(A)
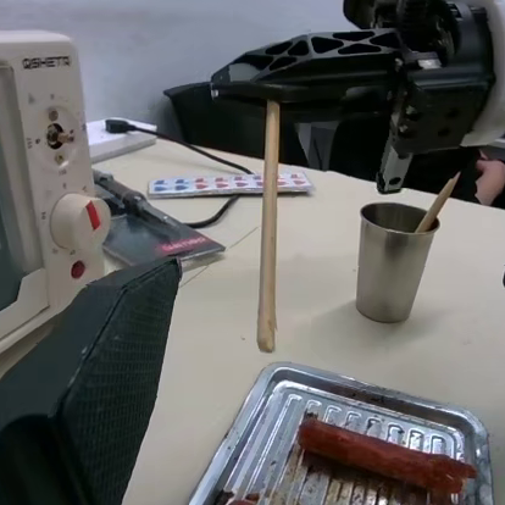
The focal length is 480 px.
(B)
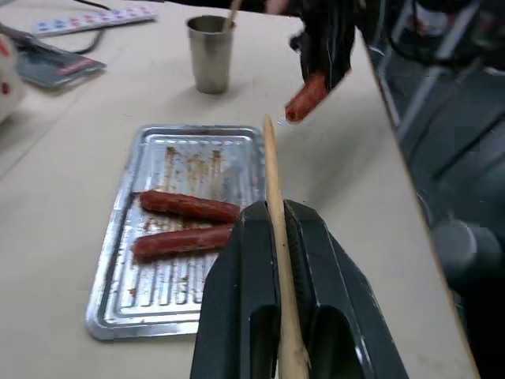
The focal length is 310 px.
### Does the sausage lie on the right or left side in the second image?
left

